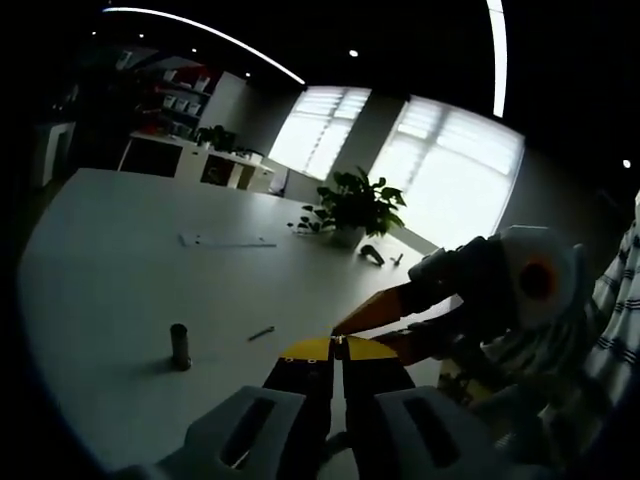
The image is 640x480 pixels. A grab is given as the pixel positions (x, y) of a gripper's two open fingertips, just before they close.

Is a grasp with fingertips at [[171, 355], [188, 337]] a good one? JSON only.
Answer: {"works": true}

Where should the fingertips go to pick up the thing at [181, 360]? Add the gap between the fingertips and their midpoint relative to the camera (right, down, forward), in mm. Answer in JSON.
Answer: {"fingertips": [[162, 345], [196, 347]], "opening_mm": 42, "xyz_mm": [-171, 113, 168]}

